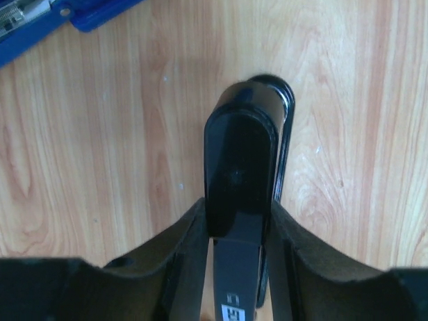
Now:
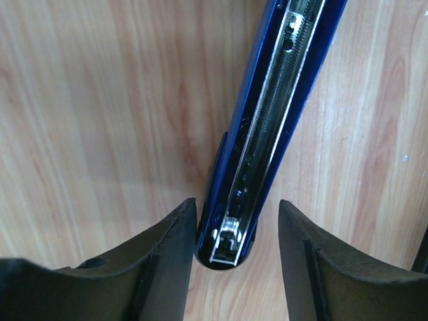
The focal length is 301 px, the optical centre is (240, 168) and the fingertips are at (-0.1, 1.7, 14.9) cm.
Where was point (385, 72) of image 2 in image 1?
[146, 117]
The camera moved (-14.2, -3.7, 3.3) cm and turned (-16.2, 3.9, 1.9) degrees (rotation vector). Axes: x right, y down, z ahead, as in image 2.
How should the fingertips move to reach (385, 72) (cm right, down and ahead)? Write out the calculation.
In image 1: (146, 117)
Lens distortion: small
With the camera's turn undone = (146, 117) rotated by (16.2, -3.9, -1.9) degrees = (109, 24)
Disparity in x = 109 - 385 = -276 px
Pixels from centre = 109 - 240 = -131 px
Depth = (focal length * move right - pixels from centre * move ahead) / disparity = (301 * (-14.2) - (-131) * 3.3) / (-276) = (-4274.2 - (-432.3)) / (-276) = -3841.9 / (-276) = 13.9 cm
Right of the camera = (x - centre x) * depth / focal length = (385 - 240) * 13.9 / 301 = 6.7 cm
Down from the camera = (y - centre y) * depth / focal length = (72 - 168) * 13.9 / 301 = -4.4 cm
Offset = (right, down, depth) - fingertips = (6.7, -4.4, 13.9) - (-0.1, 1.7, 14.9) = (6.8, -6.1, -1.0) cm
Is that point where the fingertips would close? no
